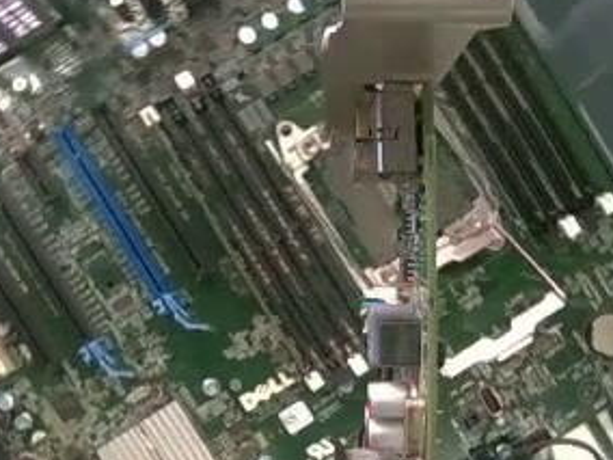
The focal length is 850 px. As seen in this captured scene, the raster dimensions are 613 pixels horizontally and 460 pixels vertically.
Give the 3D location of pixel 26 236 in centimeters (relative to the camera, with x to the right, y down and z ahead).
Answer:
(-12.9, 0.4, 40.1)

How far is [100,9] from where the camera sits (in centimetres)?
41.0

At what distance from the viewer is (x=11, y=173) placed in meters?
0.404

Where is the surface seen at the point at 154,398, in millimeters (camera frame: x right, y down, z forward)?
(-71, 79, 393)

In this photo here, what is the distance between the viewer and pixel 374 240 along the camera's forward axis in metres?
0.396

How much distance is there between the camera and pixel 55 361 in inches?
15.55

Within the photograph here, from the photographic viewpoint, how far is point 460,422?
0.390 meters

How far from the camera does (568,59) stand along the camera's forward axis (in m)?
0.382

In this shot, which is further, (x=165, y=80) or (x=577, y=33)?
(x=165, y=80)

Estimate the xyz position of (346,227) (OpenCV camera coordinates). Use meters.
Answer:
(0.019, 0.000, 0.397)

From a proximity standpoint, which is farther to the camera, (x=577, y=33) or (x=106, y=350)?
(x=106, y=350)

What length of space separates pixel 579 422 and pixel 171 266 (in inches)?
8.08

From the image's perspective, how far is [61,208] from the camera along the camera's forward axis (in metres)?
0.402

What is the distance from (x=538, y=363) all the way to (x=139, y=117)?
0.716 feet

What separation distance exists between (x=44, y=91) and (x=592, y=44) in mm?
245

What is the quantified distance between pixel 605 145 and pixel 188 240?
197 mm

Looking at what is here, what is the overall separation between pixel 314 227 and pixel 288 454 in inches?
4.19

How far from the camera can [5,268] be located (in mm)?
400

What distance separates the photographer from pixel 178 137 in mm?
401

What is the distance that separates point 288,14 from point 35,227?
153mm
